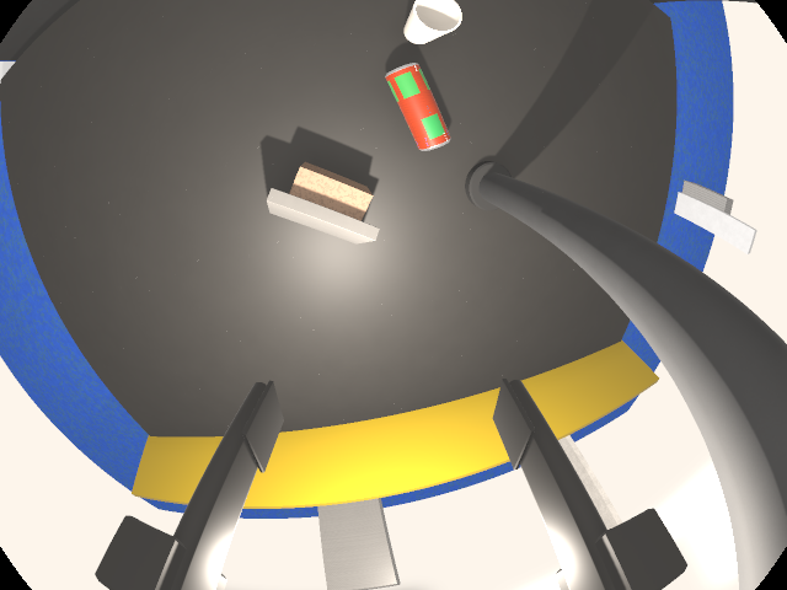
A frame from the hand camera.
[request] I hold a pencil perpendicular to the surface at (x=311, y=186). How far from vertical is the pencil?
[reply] approx. 0 deg
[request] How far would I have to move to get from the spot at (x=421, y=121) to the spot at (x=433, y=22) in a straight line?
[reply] approx. 17.6 centimeters
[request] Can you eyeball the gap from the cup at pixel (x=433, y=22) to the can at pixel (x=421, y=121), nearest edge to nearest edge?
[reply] approx. 4.0 centimeters
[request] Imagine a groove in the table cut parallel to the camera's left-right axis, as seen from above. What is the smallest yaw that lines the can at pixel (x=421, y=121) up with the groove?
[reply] approx. 65 deg
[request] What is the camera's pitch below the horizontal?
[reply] approx. 56 deg
